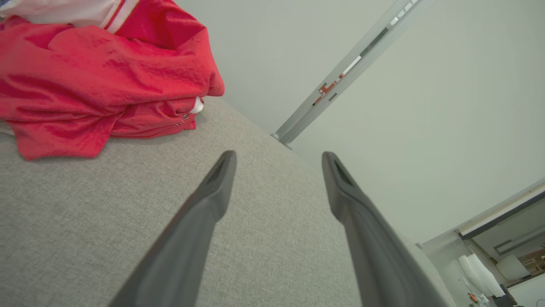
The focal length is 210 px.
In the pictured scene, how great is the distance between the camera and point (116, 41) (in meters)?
0.220

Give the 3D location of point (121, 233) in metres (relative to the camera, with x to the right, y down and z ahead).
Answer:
(-0.127, 0.072, 0.169)

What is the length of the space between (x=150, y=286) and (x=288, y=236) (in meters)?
0.254

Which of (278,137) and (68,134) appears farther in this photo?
(278,137)

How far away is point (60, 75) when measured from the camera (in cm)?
16.5

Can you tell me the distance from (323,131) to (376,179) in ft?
1.109

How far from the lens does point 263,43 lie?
2.125 ft

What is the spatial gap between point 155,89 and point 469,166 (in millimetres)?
1136

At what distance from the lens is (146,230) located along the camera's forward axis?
182 mm

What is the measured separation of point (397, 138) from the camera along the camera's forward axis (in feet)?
2.583

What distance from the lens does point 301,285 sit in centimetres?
24.4

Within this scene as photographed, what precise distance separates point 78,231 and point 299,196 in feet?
0.955

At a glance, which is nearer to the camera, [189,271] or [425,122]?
[189,271]

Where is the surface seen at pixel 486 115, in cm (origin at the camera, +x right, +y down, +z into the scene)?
(77.9, -11.5, 72.5)

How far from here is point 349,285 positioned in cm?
29.4

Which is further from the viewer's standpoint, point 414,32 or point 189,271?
point 414,32

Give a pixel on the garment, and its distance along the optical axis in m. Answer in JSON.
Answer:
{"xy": [98, 81], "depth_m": 0.180}

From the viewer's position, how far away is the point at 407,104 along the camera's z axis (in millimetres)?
720
